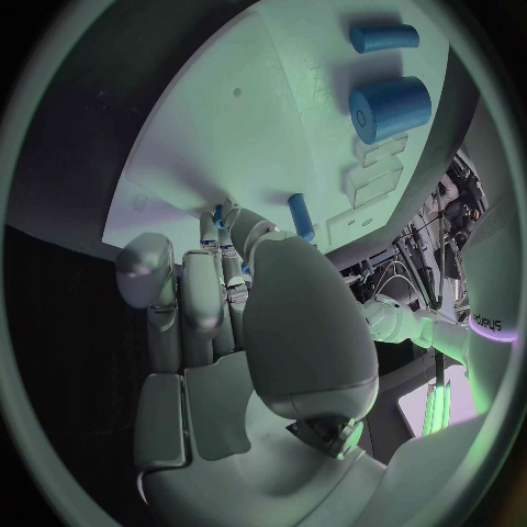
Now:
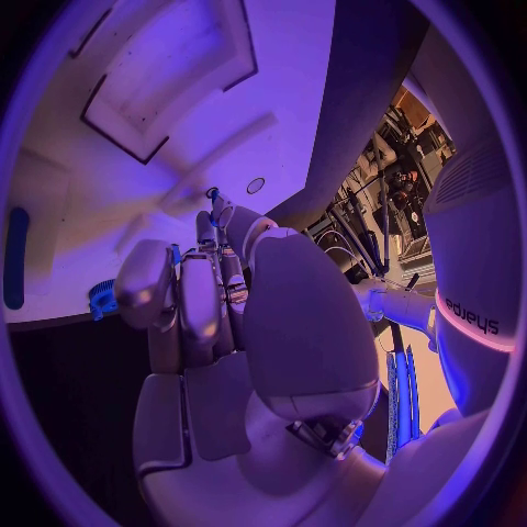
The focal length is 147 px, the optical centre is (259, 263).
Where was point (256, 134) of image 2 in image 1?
[378, 200]
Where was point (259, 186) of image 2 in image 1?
[367, 222]
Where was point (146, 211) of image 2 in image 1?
[322, 222]
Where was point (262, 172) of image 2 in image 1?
[372, 216]
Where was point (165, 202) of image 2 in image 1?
[331, 221]
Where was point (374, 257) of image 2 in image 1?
[430, 292]
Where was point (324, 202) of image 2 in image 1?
[393, 236]
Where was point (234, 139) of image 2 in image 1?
[370, 201]
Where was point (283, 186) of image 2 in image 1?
[376, 223]
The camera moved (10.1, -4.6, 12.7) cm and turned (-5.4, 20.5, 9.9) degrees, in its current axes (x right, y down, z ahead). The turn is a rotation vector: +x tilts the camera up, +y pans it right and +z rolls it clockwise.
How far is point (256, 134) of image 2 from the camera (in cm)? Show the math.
Match in image 1: (378, 200)
Lens distortion: too large to triangulate
Depth by eye ~ 9.7 cm
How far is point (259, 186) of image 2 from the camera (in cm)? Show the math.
Match in image 1: (367, 222)
Lens distortion: too large to triangulate
Depth by eye ~ 16.2 cm
